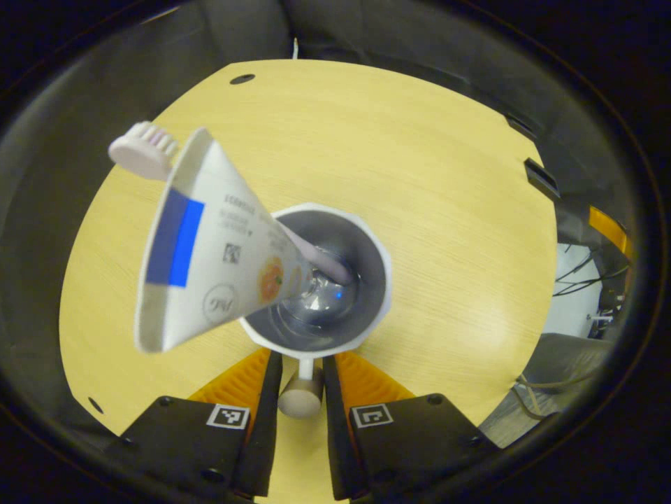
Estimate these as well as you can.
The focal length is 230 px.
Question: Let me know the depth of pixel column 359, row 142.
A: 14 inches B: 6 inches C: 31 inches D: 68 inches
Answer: A

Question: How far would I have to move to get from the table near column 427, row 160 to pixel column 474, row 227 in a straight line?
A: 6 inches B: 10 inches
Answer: A

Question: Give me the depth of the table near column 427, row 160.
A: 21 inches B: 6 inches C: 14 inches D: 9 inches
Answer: C

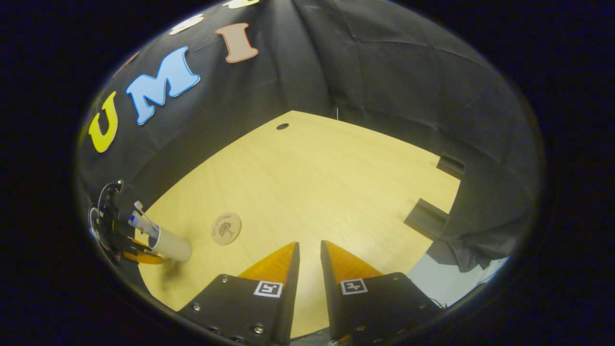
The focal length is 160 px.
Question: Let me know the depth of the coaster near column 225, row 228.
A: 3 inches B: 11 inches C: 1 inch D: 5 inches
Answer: B

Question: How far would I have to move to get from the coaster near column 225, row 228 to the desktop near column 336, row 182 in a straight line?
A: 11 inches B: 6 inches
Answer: A

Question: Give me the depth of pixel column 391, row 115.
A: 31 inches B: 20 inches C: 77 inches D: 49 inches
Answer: B

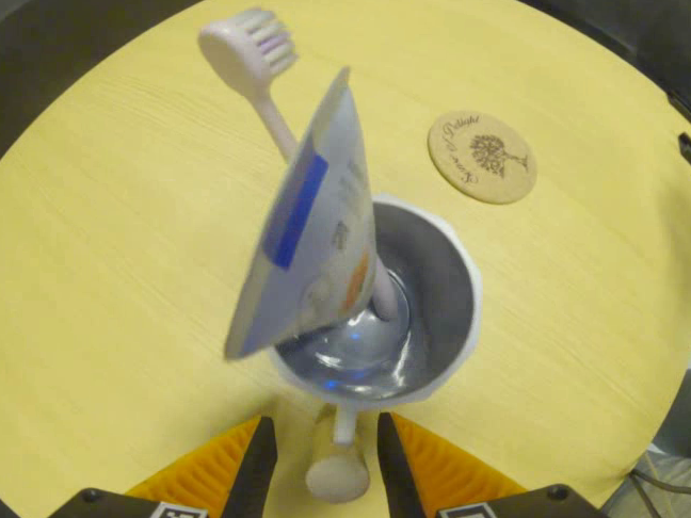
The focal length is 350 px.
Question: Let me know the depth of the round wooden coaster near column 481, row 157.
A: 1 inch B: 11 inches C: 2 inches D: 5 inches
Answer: B

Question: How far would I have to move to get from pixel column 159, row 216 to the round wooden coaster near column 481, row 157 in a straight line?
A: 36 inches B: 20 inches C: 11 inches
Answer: C

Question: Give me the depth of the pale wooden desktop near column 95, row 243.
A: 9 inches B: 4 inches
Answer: A

